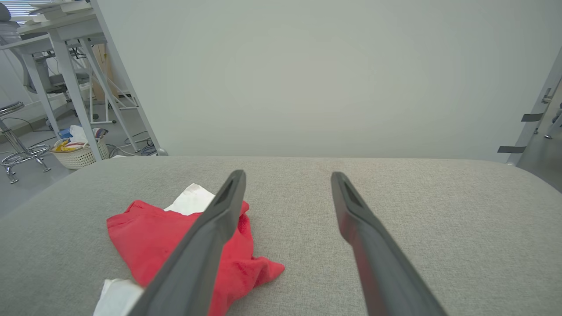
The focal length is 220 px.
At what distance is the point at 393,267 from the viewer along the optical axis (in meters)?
0.06

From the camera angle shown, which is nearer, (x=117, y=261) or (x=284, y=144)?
(x=117, y=261)

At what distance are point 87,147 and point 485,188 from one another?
1.76m

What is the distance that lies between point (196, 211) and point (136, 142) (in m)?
1.54

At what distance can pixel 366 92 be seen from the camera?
0.56 meters

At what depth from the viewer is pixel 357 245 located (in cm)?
7.5

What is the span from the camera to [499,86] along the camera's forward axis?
485 mm

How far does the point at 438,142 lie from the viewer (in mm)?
589

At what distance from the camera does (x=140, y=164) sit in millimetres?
527

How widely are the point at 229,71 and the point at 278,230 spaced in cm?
49.3

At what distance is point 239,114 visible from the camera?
68.8cm

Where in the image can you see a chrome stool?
(17, 149)

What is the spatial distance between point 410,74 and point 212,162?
519 mm

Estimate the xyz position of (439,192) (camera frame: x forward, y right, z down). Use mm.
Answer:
(338, 254, 56)

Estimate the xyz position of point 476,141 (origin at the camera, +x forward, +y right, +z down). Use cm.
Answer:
(56.4, 53.1, -4.1)

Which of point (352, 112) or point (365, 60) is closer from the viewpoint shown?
point (365, 60)

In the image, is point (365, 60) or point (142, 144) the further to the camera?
point (142, 144)

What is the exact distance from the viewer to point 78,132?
1369 millimetres
